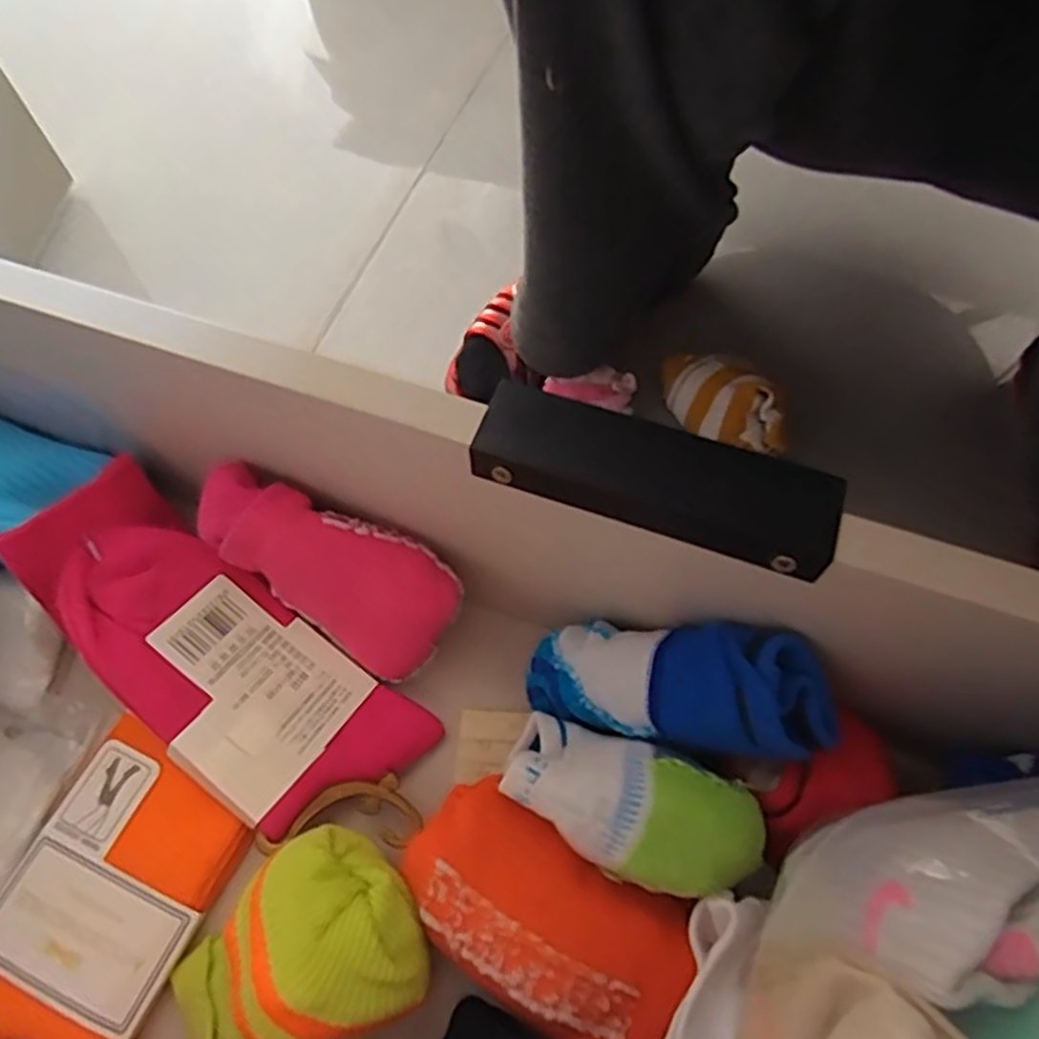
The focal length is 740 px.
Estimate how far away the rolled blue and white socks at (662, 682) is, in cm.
30.5
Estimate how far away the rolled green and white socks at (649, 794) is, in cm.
29.7
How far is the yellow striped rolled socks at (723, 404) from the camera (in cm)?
53.6
